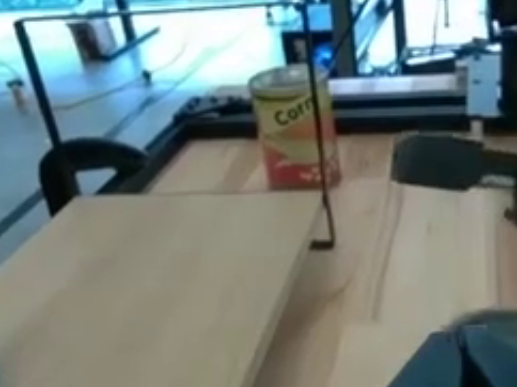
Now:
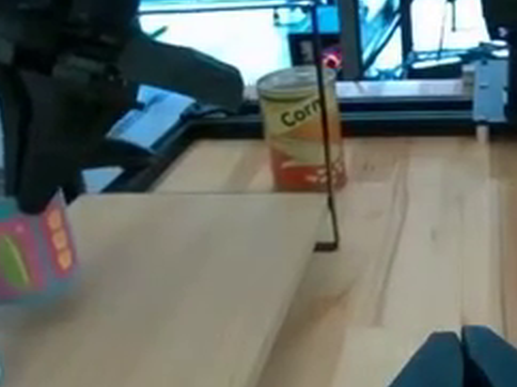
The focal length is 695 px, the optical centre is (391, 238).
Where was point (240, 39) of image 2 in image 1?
[233, 38]
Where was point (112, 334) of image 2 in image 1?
[108, 336]
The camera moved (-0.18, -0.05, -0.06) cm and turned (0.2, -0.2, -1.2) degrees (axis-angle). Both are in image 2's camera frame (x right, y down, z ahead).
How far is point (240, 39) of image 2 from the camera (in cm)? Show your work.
Match in image 1: (233, 38)
Lens distortion: small
Without the rotation = (233, 38) rotated by (-0.2, 0.2, 1.2) degrees = (240, 38)
Shift in y = 38 - 39 = -1 px, too small to triangulate
Depth: about 359.6 cm
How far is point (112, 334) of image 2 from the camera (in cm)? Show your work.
Match in image 1: (108, 336)
Lens distortion: small
Without the rotation = (108, 336) rotated by (-0.2, 0.2, 1.2) degrees = (109, 332)
Shift in x = 109 - 112 = -3 px, too small to triangulate
Depth: about 37.2 cm
